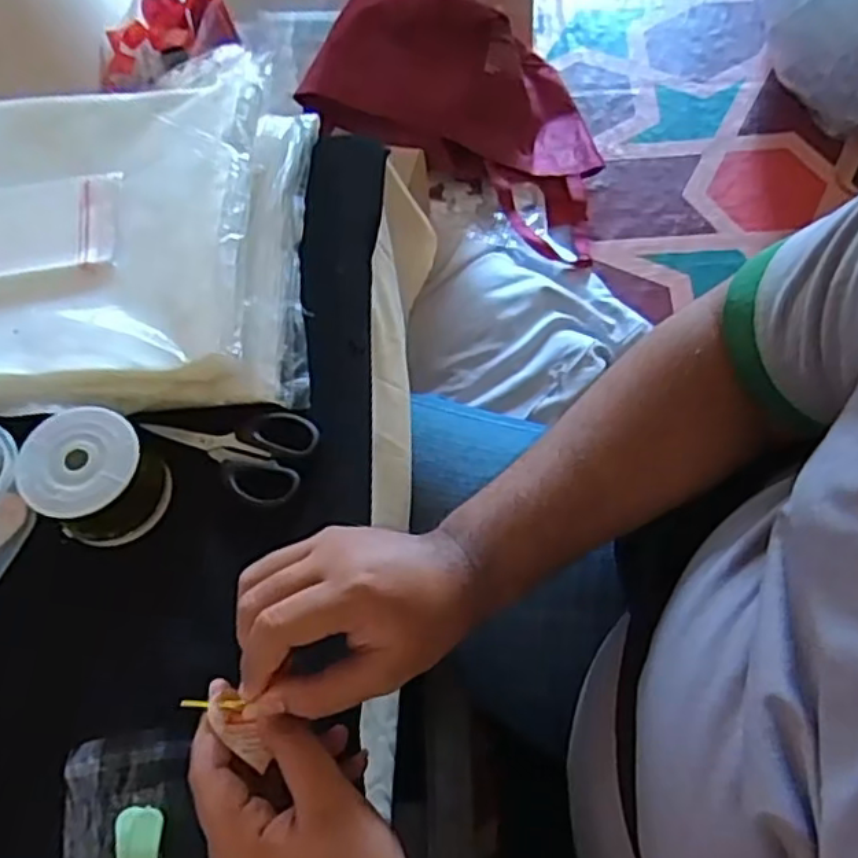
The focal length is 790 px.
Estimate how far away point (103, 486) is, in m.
0.43
